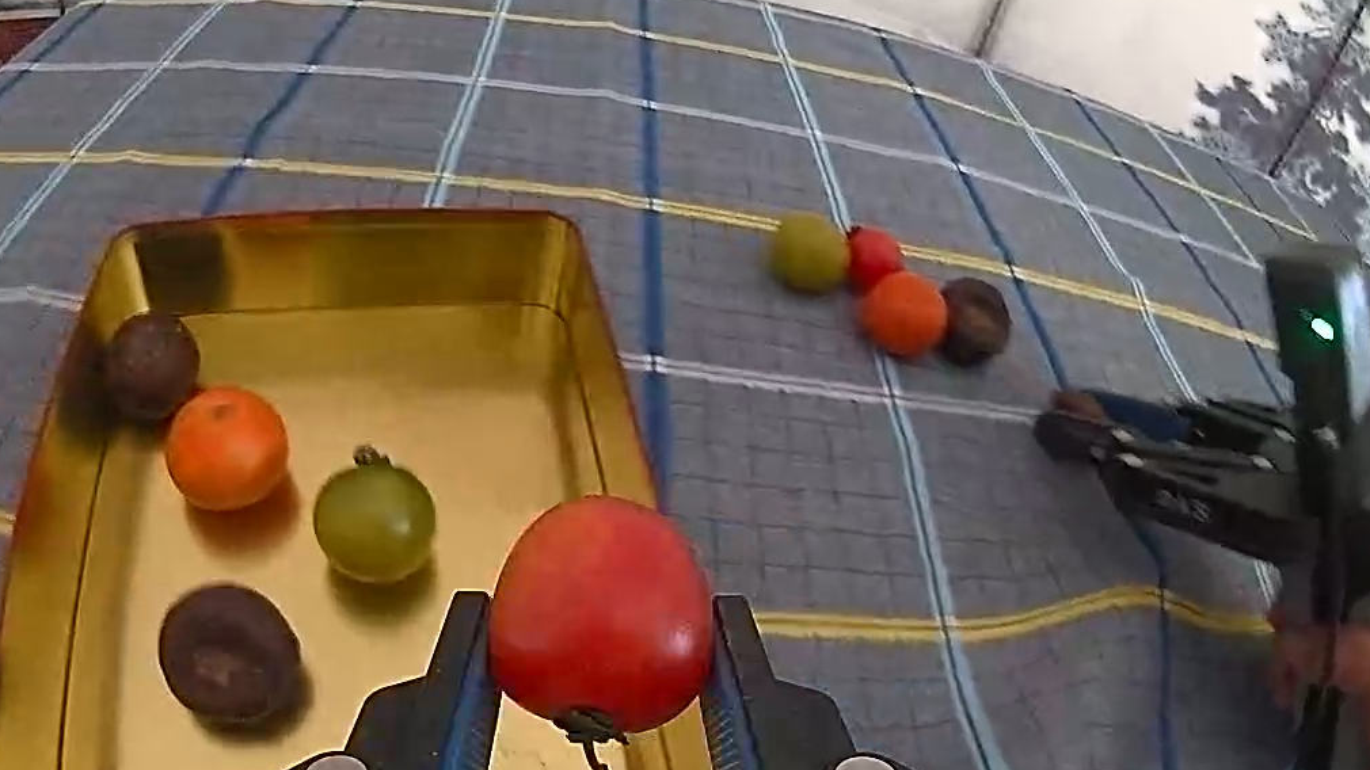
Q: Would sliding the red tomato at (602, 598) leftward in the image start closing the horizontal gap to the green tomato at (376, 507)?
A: yes
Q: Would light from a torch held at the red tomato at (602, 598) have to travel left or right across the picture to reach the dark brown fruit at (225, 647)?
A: left
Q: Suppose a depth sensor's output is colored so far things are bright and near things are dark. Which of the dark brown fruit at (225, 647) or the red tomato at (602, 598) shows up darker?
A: the red tomato
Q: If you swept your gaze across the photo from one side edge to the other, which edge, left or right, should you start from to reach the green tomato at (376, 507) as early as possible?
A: left
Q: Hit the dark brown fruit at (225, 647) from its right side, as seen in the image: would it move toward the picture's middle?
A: no
